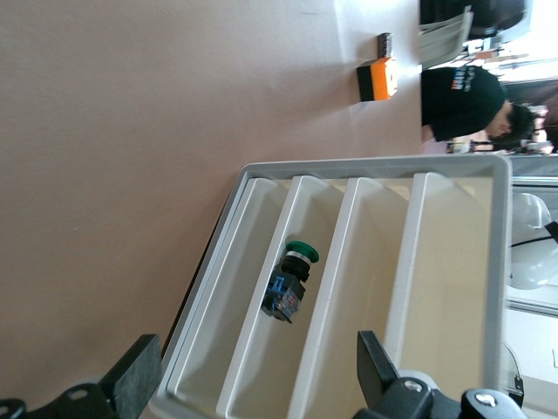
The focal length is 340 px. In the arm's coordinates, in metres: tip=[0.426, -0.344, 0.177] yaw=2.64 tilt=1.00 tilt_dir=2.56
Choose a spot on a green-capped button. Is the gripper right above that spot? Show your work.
Green-capped button: pixel (291, 282)
Where the gripper would land: (70, 277)
Gap right in the image ≈ 0.147 m
Gap up in the image ≈ -0.030 m
Image right, in the arm's axes = (cos(yaw), sin(yaw)) = (cos(2.64), sin(2.64)) = (-0.877, 0.481)
Image up, in the arm's axes = (-sin(yaw), cos(yaw)) = (-0.481, -0.877)
Move = gap right × image right + gap up × image up = 0.147 × (-0.877, 0.481) + (-0.030) × (-0.481, -0.877) = (-0.114, 0.097) m
Target = tip + move = (0.426, -0.344) + (-0.114, 0.097) = (0.312, -0.247) m
Length of the move = √((-0.114)² + 0.097²) = 0.150 m
Lined up (within 0.02 m)? 0.150 ≥ 0.02, so no
